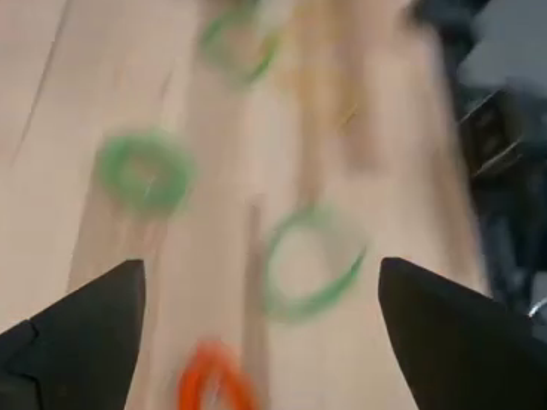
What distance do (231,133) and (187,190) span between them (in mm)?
50

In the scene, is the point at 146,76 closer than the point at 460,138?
Yes

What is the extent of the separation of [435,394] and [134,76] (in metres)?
0.270

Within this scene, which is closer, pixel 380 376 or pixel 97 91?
pixel 380 376

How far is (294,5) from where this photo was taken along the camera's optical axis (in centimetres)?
36.9

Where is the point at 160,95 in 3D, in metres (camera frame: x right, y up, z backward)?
(-0.072, 0.070, -0.300)

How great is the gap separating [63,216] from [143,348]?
0.083 metres

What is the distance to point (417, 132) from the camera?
33.6 centimetres

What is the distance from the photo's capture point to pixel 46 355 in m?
0.060

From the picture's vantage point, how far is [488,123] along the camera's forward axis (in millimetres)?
308

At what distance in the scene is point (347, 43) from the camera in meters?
0.361

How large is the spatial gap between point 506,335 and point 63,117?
0.877ft

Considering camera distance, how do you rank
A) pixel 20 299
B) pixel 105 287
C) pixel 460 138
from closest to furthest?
1. pixel 105 287
2. pixel 20 299
3. pixel 460 138

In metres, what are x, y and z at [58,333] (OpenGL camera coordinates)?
(-0.031, -0.019, -0.066)

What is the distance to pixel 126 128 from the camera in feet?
0.927

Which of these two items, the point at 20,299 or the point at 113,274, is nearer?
the point at 113,274

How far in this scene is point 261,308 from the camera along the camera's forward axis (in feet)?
0.827

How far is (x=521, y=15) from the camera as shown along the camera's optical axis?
191.0cm

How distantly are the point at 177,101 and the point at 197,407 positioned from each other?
0.181m

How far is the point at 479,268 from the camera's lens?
0.974 ft

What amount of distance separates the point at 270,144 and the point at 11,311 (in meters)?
0.174

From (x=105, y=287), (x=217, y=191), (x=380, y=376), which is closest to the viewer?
(x=105, y=287)

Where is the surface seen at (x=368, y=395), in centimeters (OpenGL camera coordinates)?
(4.6, -9.5, -24.6)
